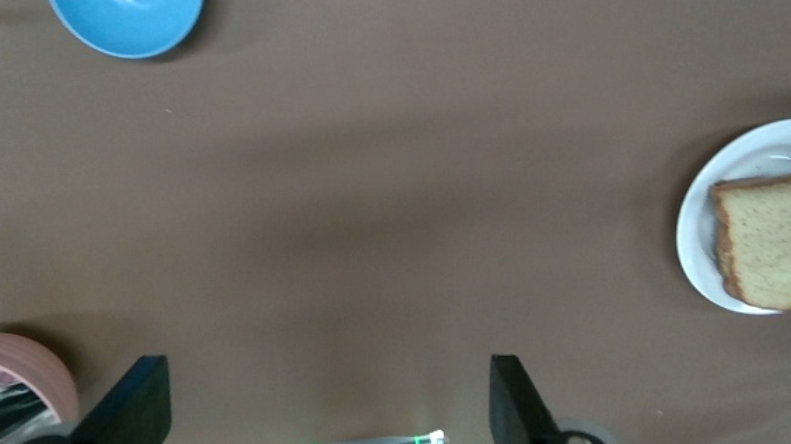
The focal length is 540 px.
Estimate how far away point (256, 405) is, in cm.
64.2
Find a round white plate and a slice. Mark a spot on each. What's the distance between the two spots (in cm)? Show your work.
Round white plate: pixel (773, 149), depth ≈ 56.1 cm
Slice: pixel (760, 212), depth ≈ 54.2 cm
Gap across the image ≈ 7.0 cm
Depth gap = 56.1 − 54.2 = 1.9 cm
Total distance = √(gap across the image² + depth gap²) = √(7.0² + 1.9²) = 7.3 cm
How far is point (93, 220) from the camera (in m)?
0.573
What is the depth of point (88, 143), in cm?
55.0
